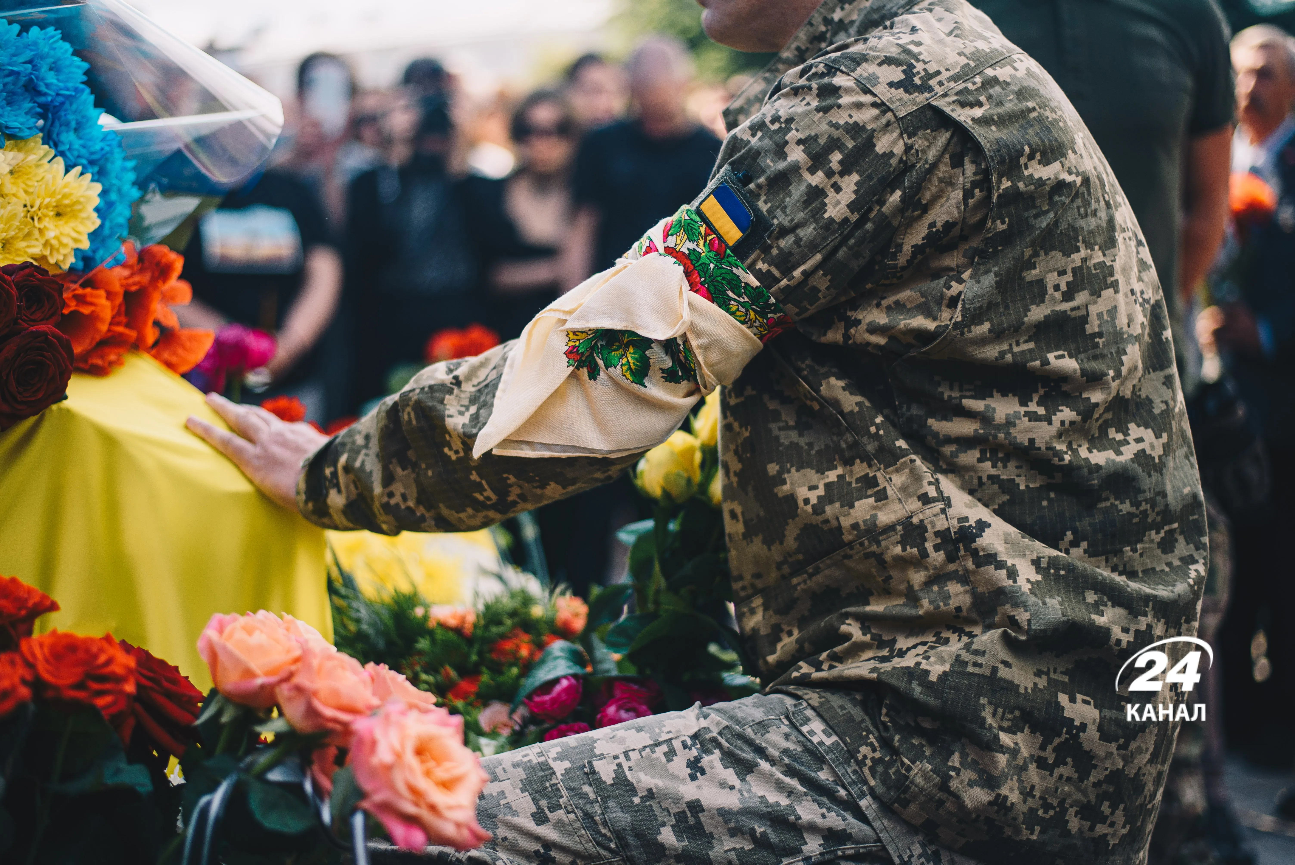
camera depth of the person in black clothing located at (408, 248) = 4.14 meters
